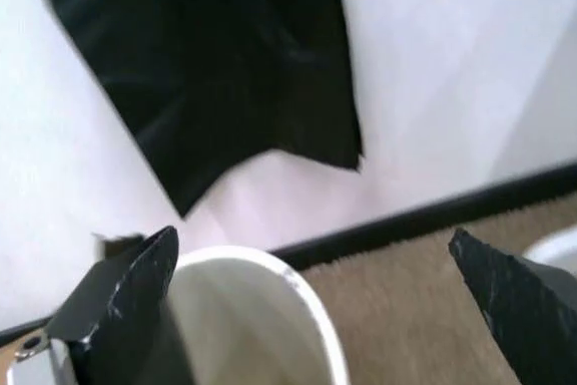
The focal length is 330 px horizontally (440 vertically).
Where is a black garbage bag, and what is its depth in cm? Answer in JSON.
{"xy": [217, 76], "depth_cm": 37.8}
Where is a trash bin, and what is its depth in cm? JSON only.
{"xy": [259, 337], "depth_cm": 35.9}
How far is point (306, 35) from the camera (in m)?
0.326
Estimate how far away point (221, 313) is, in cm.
35.3
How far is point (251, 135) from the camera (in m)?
0.453
